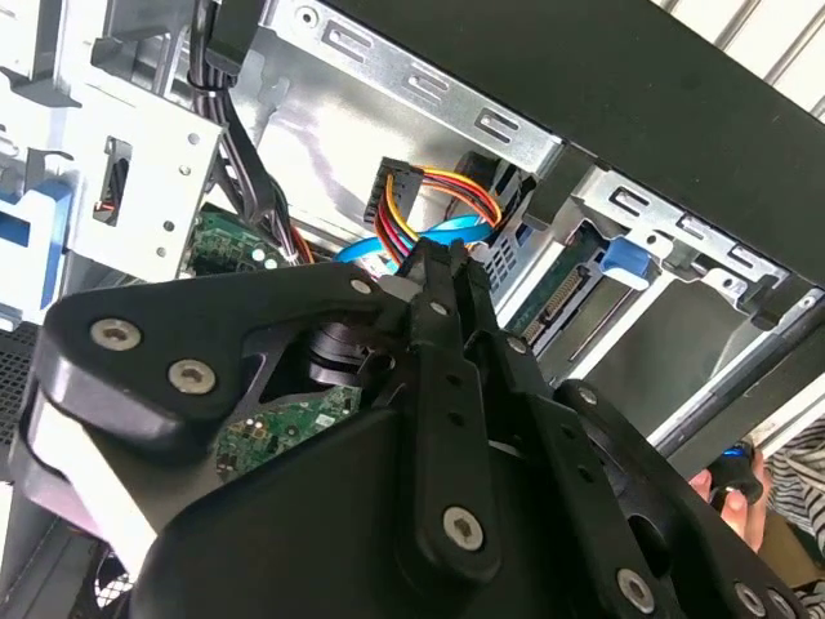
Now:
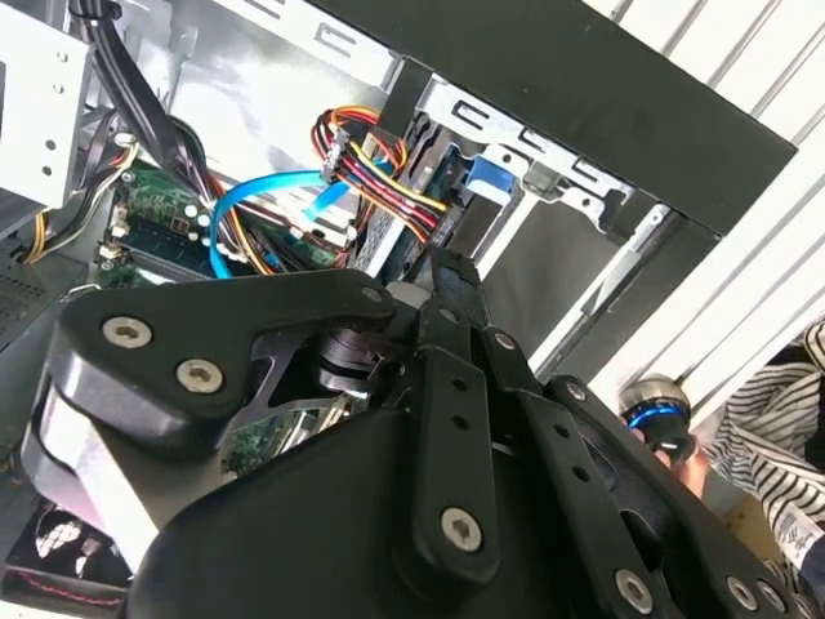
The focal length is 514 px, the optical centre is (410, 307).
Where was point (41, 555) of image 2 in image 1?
[100, 605]
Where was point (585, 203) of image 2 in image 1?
[727, 283]
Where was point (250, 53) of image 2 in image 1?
[328, 95]
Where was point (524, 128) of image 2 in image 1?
[683, 214]
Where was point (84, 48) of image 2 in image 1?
[216, 130]
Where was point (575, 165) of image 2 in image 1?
[731, 251]
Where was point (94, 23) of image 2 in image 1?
[212, 94]
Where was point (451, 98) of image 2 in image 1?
[611, 185]
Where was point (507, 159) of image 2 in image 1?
[651, 240]
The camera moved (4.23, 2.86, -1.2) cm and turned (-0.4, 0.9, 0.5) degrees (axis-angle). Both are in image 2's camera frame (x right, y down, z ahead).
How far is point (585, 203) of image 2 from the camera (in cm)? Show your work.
Match in image 1: (727, 283)
Lens distortion: small
With the camera's turn undone = (727, 283) rotated by (0.4, -0.9, -0.5) degrees = (716, 277)
Shift in x = 716 − 585 = 131 px
Pixels from centre = 716 − 410 = 306 px
Depth = (focal length × move right − pixels from centre × move ahead) / shift = (514 × 4.23 − 306 × (-1.2)) / 131 = (2174.22 − (-367.2)) / 131 = 2541.42 / 131 = 19.4 cm
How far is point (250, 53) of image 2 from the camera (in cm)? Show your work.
Match in image 1: (328, 95)
Lens distortion: small
With the camera's turn undone = (328, 95) rotated by (0.4, -0.9, -0.5) degrees = (318, 91)
Shift in x = 318 − 250 = 68 px
Pixels from centre = 318 − 410 = -92 px
Depth = (focal length × move right − pixels from centre × move ahead) / shift = (514 × 4.23 − (-92) × (-1.2)) / 68 = (2174.22 − 110.4) / 68 = 2063.82 / 68 = 30.4 cm
